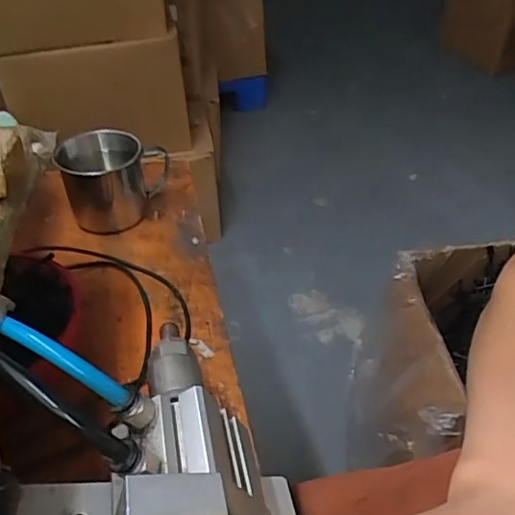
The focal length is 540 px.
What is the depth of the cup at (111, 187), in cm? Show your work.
Endpoints: (54, 162), (169, 162)
True size ~ 10.7 cm
Apparent size = 169 - 54 = 115 px
Distance = focal length * true size / apparent size = 540 * 10.7 / 115 = 50.2 cm
